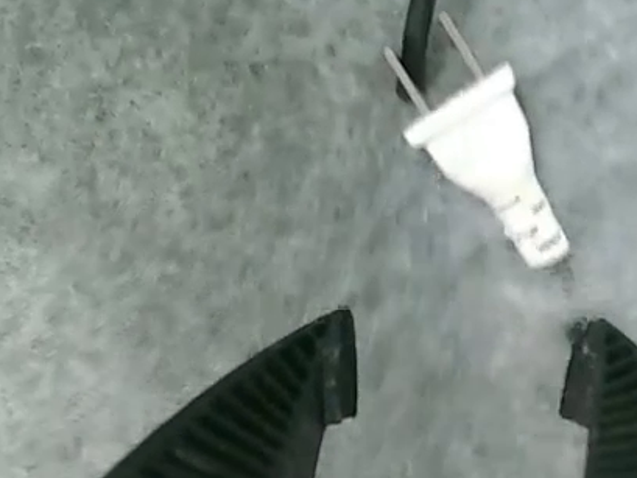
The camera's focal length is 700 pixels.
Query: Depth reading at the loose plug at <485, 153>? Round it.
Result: 0.14m
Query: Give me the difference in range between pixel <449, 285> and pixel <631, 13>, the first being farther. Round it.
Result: 0.03m
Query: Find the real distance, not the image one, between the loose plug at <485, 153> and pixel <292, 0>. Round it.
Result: 0.05m
